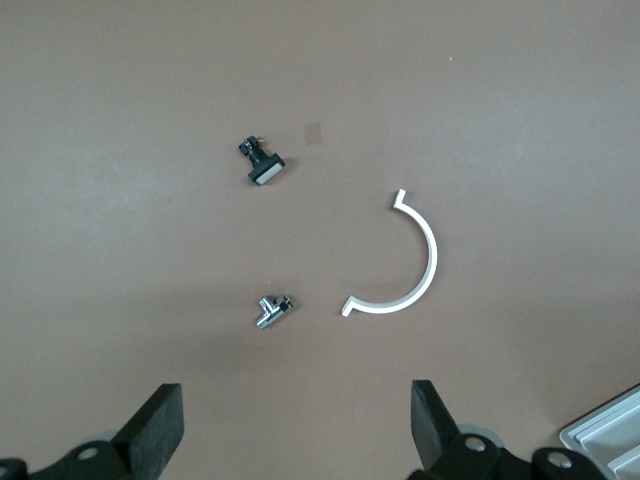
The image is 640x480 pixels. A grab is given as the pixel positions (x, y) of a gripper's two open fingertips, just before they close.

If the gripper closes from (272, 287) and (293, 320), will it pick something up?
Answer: Yes

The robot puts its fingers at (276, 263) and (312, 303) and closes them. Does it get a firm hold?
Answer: No

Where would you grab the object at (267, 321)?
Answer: [[257, 292], [282, 322]]

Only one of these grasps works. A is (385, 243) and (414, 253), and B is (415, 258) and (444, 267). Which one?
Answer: B

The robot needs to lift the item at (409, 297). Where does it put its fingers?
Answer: [[416, 272], [435, 281]]

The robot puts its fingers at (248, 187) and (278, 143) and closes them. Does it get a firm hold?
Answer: Yes

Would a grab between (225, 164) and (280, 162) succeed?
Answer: No

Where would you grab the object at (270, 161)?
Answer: [[240, 175], [271, 148]]

